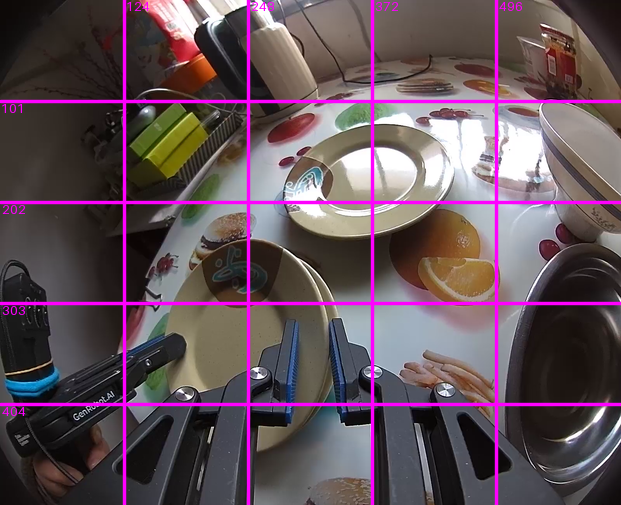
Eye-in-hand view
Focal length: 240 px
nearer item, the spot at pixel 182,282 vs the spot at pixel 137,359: The spot at pixel 137,359
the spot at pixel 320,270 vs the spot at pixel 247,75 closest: The spot at pixel 320,270
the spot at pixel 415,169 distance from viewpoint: 6.8 inches
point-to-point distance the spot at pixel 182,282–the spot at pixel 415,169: 10.5 inches
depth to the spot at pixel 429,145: 6.7 inches
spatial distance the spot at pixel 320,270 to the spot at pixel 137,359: 5.9 inches
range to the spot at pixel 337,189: 7.8 inches
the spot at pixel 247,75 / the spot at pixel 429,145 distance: 12.5 inches
